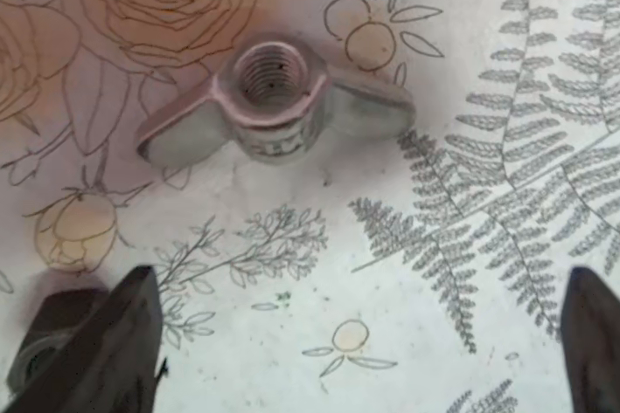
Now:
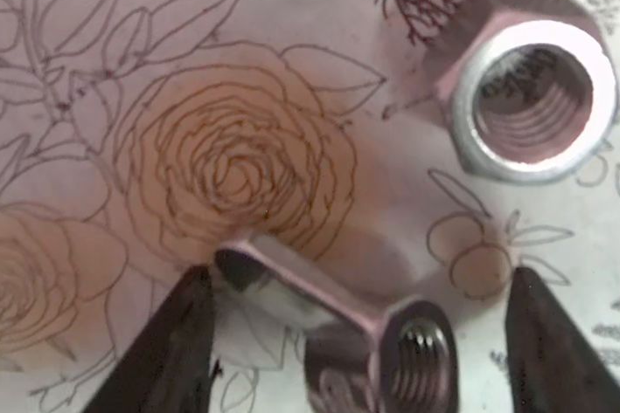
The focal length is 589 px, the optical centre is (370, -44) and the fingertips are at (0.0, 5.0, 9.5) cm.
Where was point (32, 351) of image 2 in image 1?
[2, 126]
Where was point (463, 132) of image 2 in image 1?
out of view
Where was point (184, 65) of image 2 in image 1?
out of view
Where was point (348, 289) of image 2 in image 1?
[250, 43]
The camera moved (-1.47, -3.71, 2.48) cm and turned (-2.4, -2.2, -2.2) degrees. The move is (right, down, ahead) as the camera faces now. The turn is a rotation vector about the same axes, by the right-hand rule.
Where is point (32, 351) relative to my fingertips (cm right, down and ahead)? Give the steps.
Match in image 1: (2, 126)
Lens distortion: small
With the camera's turn undone = (2, 126) rotated by (2.4, 2.2, 2.2) degrees = (31, 83)
Shift in y = 83 − 351 = -268 px
Pixels from centre = 83 − (-44) = 127 px
Depth = (focal length × move down − pixels from centre × move ahead) ÷ shift = (589 × (-3.71) − 127 × 2.48) ÷ (-268) = (-2185.19 − 314.96) ÷ (-268) = -2500.15 ÷ (-268) = 9.3 cm
Right of the camera ≈ -5.3 cm
Down from the camera ≈ 5.9 cm
From the fingertips = (right, down, depth) − fingertips = (-5.3, 5.9, 9.3) − (0.0, 5.0, 9.5) = (-5.3, 0.9, -0.2) cm
Between the fingers? no
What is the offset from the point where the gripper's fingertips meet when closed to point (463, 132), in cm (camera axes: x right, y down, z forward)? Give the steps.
Match in image 1: out of view, so can't triangulate
Depth ≈ 7.8 cm
Right of the camera = (x − centre x) × depth ÷ focal length = (463 − 370) × 7.8 ÷ 589 = 1.2 cm
Down from the camera = (y − centre y) × depth ÷ focal length = (132 − (-44)) × 7.8 ÷ 589 = 2.3 cm
From the fingertips = (right, down, depth) − fingertips = (1.2, 2.3, 7.8) − (0.0, 5.0, 9.5) = (1.2, -2.7, -1.7) cm
Between the fingers? no
